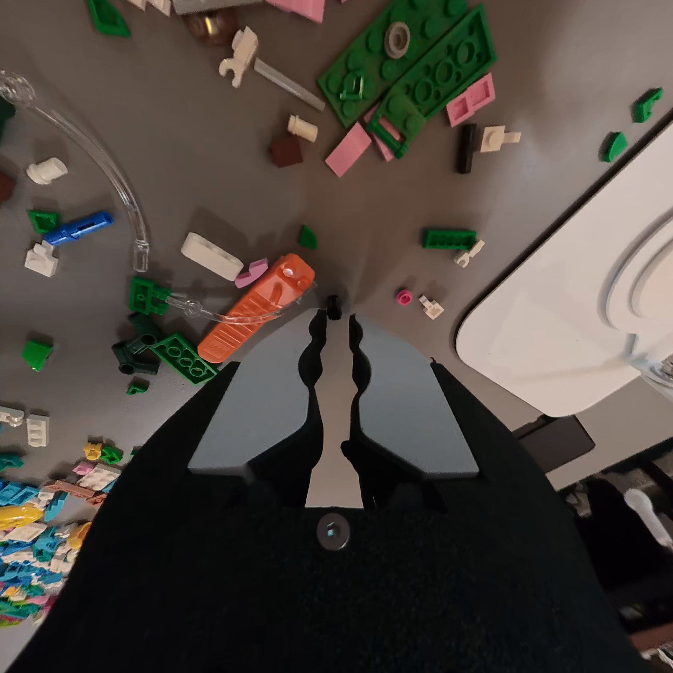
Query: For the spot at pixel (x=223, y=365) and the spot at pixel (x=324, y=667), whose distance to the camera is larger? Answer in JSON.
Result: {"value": "spot at pixel (x=223, y=365)"}
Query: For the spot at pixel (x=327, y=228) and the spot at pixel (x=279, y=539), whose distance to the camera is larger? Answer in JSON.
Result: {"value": "spot at pixel (x=327, y=228)"}
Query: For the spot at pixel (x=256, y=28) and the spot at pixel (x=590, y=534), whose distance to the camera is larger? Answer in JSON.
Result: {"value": "spot at pixel (x=590, y=534)"}
